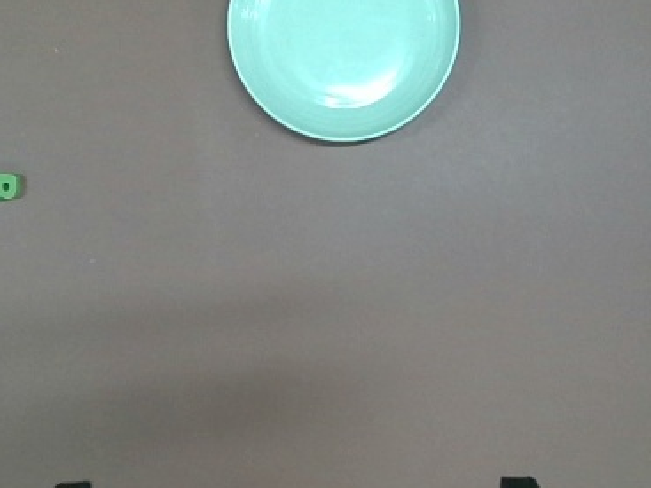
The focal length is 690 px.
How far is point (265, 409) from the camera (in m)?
0.620
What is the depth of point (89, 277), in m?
0.616
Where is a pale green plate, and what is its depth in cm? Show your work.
Position in the image: (343, 25)
Edges: (226, 24), (460, 24)
Span in pixels = 460 - 226 = 234 px
Physical span ≈ 19.9 cm
Distance from the camera = focal length × physical span / span in pixels = 690 × 19.9 / 234 = 58.7 cm
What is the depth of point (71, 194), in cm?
61.3
